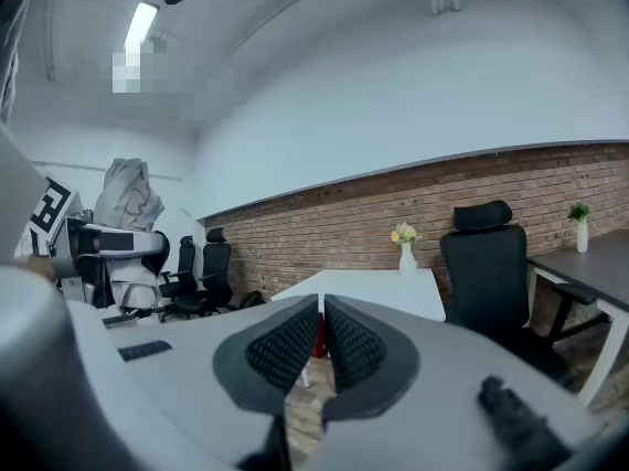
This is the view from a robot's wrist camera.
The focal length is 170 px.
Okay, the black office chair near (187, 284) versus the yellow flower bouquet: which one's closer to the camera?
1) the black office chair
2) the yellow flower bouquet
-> 2
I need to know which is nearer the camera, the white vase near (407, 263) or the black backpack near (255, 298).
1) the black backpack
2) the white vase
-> 2
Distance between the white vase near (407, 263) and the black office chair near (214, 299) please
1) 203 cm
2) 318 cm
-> 1
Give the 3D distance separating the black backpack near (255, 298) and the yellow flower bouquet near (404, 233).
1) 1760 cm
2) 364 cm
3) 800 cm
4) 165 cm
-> 4
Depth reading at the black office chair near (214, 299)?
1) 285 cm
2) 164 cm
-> 2
